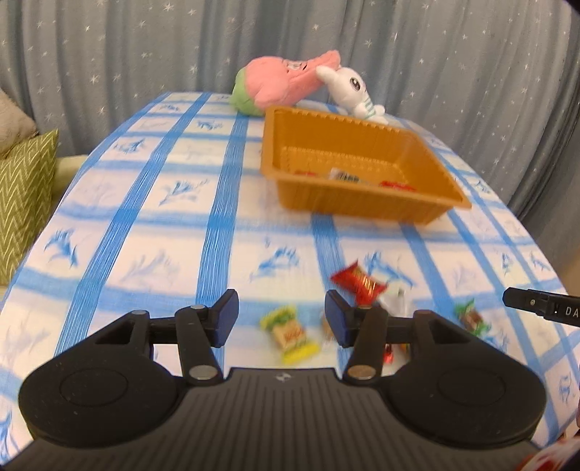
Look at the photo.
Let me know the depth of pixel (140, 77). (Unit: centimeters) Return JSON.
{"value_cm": 64.9}
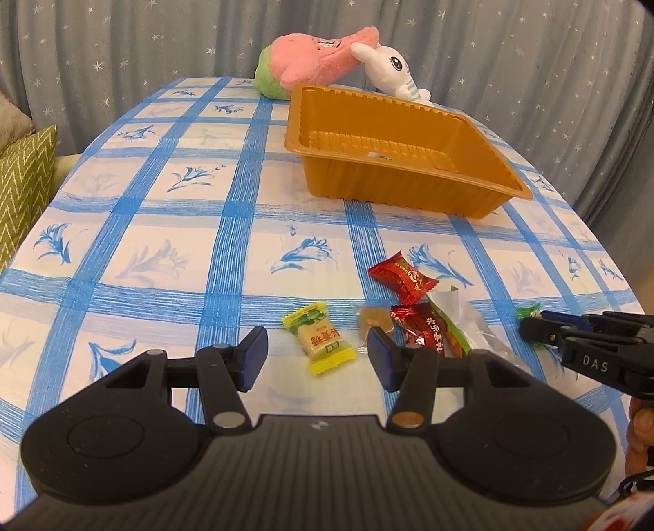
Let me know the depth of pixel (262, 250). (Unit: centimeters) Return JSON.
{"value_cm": 24.1}
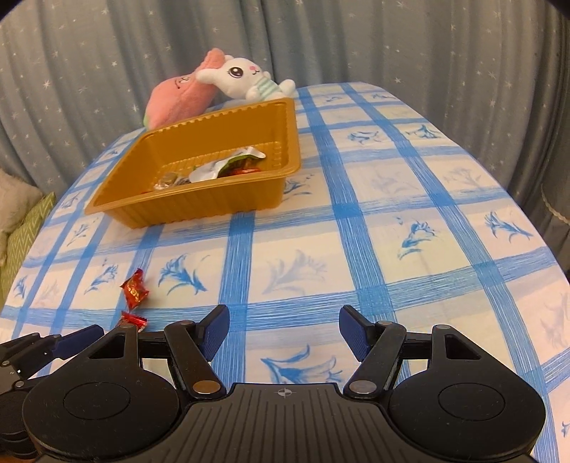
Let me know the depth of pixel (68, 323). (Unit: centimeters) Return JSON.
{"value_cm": 22.8}
